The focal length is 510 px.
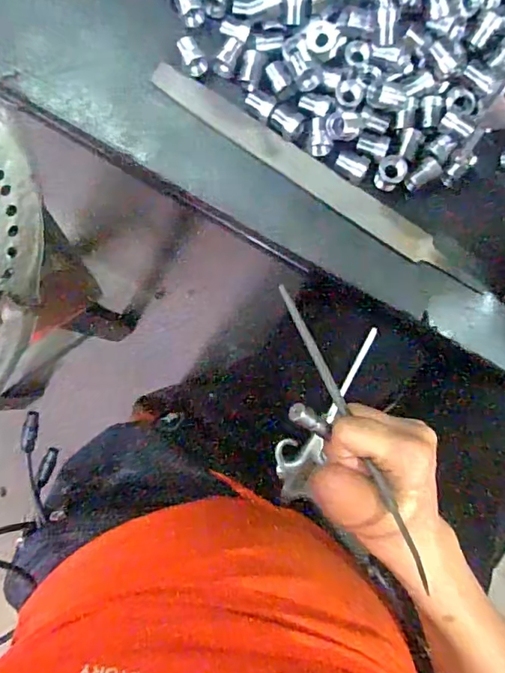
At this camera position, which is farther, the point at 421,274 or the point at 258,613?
the point at 421,274

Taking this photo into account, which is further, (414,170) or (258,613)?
(414,170)

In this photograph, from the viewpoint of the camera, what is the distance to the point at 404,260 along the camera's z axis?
387 mm

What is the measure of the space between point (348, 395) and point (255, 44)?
0.953ft

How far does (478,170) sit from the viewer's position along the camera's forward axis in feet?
1.229

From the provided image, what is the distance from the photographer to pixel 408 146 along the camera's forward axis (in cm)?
38.3

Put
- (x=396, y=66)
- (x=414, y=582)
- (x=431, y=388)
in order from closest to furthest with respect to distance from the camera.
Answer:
(x=414, y=582) < (x=396, y=66) < (x=431, y=388)

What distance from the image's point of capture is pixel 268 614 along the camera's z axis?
30.8 cm

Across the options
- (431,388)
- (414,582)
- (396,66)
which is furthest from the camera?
(431,388)

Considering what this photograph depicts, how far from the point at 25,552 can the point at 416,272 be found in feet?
1.257

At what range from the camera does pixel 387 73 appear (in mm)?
377

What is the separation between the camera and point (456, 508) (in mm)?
444

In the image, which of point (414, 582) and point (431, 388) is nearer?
point (414, 582)

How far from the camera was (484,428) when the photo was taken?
42.0 cm

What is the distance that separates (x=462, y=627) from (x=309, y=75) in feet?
1.274

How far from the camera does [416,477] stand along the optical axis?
0.284 metres

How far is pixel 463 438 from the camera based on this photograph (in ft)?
1.404

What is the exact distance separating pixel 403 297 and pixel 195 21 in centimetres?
27.0

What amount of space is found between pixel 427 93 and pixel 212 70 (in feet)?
0.538

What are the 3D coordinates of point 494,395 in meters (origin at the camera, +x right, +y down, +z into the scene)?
(0.196, 0.047, 0.409)

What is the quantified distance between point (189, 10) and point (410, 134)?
0.643ft

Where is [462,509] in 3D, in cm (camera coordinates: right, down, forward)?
(18.3, 15.1, 44.2)

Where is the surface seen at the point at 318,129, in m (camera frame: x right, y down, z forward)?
(0.050, -0.156, 0.382)
